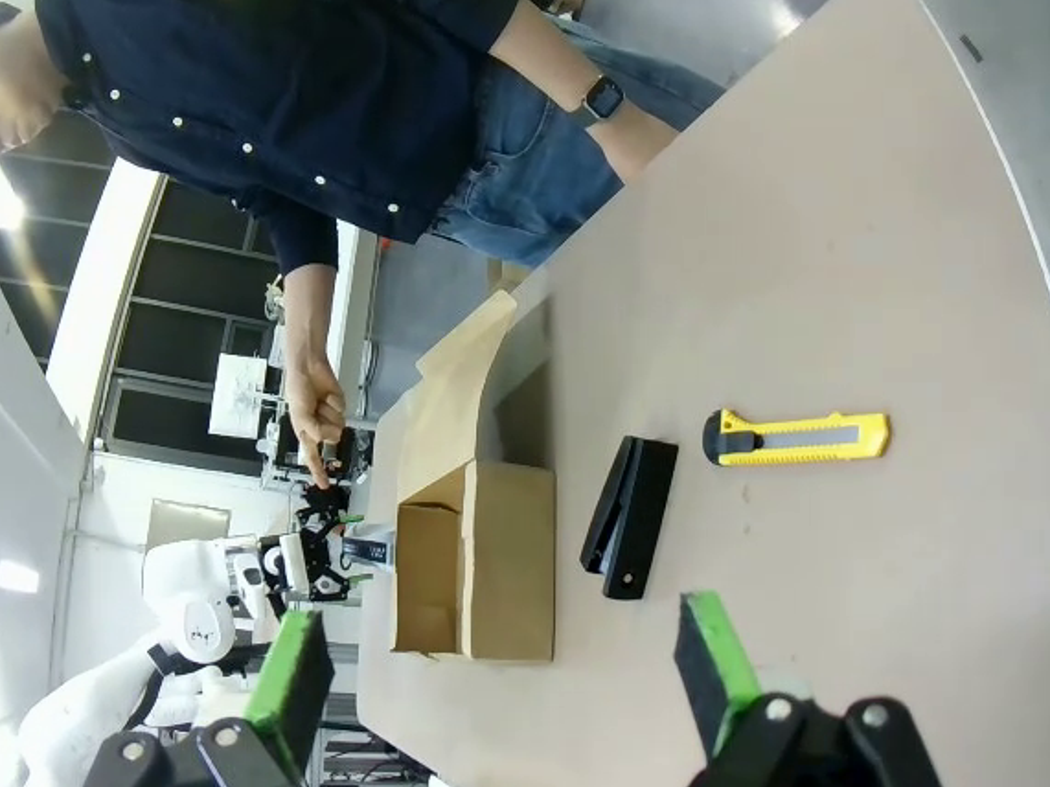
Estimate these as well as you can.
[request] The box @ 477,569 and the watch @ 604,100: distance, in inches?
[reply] About 19.3 inches
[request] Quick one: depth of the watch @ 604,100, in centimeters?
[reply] About 63.0 centimeters
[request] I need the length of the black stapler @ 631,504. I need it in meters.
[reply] About 0.118 meters
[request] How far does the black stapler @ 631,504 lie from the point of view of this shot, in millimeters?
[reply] About 466 millimeters
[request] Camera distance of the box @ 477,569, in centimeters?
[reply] About 57.6 centimeters
